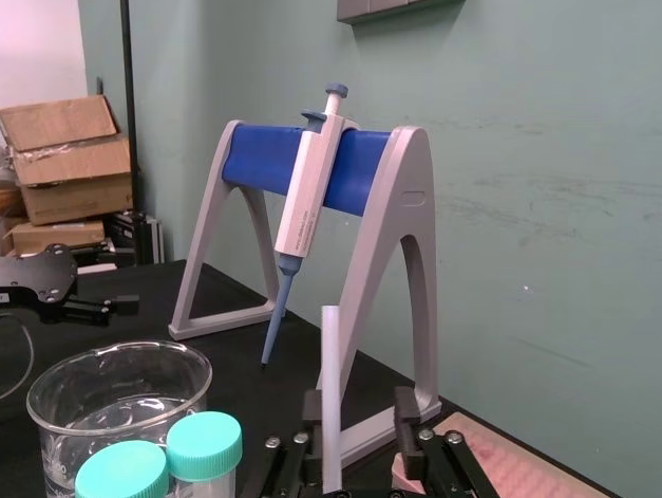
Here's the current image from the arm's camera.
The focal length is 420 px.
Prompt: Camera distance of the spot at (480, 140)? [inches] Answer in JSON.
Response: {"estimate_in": 25.9}

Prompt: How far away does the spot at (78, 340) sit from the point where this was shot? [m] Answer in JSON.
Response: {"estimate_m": 0.504}

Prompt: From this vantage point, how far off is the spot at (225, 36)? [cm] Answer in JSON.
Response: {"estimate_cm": 116.4}

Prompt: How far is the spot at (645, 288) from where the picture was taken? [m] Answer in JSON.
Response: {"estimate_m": 0.517}

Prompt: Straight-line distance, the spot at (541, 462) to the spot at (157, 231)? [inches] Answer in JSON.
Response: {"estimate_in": 63.3}

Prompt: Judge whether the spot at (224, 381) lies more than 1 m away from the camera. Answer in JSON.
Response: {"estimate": false}

